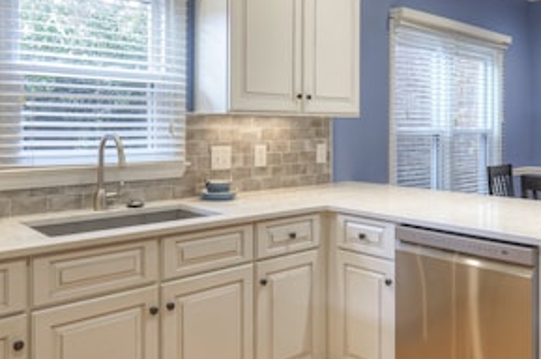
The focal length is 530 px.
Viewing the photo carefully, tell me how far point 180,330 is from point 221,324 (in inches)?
7.8

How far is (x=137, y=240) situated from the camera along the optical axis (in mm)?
2075

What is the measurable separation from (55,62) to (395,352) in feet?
6.57

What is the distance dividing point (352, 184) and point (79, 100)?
5.95ft

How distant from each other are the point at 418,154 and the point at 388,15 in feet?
3.73

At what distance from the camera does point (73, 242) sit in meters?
1.90

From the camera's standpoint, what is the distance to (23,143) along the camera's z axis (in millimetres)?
2336

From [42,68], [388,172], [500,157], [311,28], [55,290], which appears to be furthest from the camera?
[500,157]

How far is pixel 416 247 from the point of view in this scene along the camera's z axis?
2.28m

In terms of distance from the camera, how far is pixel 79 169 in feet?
8.13

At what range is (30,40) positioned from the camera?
7.61ft

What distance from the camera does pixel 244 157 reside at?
122 inches

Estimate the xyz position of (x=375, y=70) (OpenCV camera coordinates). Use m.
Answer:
(0.77, -0.80, 3.75)

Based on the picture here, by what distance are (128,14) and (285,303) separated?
5.21ft

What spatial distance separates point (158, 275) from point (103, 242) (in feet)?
0.90

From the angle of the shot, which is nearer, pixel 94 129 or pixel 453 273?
pixel 453 273

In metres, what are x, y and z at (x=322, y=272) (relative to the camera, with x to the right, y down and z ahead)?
(0.28, 0.46, 2.71)

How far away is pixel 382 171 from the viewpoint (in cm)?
389

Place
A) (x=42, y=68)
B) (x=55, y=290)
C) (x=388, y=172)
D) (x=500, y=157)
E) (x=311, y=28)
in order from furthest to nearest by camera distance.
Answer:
(x=500, y=157) > (x=388, y=172) > (x=311, y=28) > (x=42, y=68) > (x=55, y=290)

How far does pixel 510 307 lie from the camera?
1961 mm

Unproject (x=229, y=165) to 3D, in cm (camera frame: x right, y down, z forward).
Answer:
(-22, -9, 304)

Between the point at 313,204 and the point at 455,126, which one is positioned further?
the point at 455,126

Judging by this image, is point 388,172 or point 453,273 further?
point 388,172
